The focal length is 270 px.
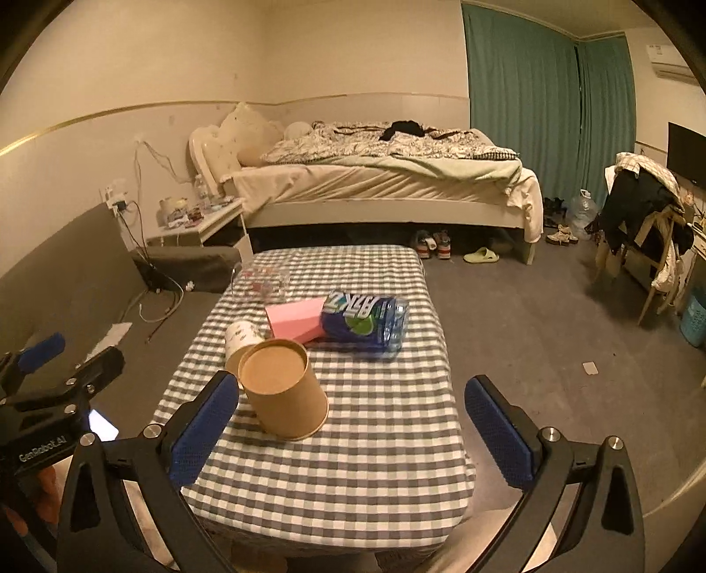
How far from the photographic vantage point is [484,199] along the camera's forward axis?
1.342 metres

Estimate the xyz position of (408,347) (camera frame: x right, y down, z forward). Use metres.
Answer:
(0.079, 0.072, 0.374)

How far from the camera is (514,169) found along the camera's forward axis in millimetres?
1196

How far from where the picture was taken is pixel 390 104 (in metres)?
2.274

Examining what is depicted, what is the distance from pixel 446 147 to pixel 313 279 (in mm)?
1320

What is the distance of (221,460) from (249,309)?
28.2 cm

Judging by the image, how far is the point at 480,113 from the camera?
7.229 ft

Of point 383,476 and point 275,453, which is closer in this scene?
point 383,476

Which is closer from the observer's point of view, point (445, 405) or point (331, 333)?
point (445, 405)

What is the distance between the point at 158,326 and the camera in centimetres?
75.2

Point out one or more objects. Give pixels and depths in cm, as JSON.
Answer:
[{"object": "checked table", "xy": [375, 440], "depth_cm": 26.3}, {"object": "bottle", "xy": [366, 319], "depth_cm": 34.5}]

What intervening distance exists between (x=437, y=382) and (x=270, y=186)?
4.908 ft

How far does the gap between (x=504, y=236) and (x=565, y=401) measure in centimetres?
132.4

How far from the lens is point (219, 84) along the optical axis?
4.601ft

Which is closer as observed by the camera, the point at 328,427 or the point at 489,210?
the point at 328,427

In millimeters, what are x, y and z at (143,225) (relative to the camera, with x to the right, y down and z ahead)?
(-1061, -356, 1046)

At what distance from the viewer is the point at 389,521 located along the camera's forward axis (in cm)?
18.7

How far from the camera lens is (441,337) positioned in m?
0.400
